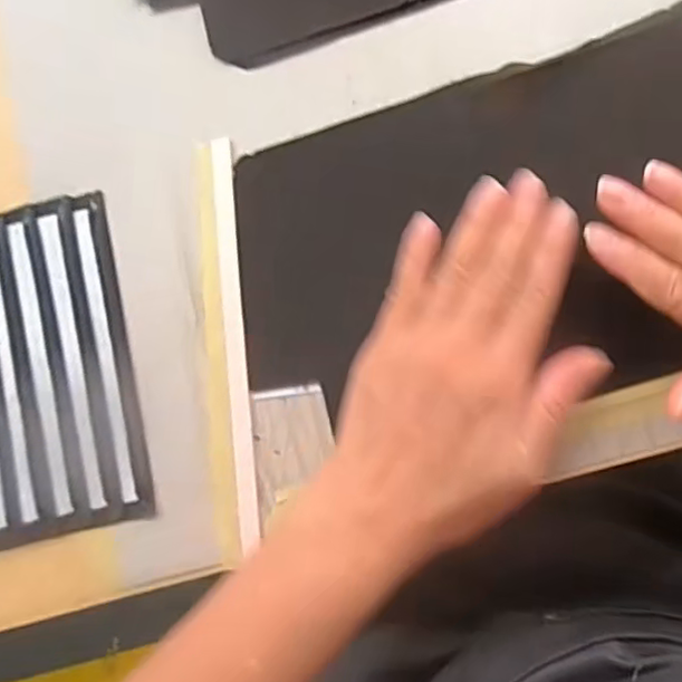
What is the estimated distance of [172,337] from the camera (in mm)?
379

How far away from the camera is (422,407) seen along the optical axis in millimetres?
282

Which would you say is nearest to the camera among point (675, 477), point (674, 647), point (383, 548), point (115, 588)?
point (383, 548)

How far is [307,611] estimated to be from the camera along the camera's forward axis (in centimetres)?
27.7

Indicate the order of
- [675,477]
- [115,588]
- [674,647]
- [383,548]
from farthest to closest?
1. [675,477]
2. [115,588]
3. [674,647]
4. [383,548]

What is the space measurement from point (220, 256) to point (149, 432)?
0.10 meters

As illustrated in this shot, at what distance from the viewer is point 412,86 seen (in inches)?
13.40

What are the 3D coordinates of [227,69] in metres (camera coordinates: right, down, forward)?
(-0.057, -0.147, 0.376)

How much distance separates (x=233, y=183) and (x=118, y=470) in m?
0.16

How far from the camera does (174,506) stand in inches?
14.78

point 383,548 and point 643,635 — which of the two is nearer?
point 383,548

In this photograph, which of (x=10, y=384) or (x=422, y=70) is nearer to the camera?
(x=422, y=70)

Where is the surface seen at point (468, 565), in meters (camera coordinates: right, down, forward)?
(0.088, 0.148, 0.450)

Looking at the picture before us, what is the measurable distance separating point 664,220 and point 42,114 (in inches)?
13.05

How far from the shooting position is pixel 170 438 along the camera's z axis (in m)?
0.38

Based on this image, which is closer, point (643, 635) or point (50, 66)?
point (643, 635)

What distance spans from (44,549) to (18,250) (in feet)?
0.51

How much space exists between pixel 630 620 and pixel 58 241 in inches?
14.79

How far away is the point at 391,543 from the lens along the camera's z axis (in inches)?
11.02

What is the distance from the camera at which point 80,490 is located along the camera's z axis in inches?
15.27

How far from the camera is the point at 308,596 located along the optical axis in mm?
278

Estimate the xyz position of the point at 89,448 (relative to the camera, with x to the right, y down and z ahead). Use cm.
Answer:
(-12.2, 5.3, 38.9)

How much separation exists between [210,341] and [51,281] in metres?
0.09
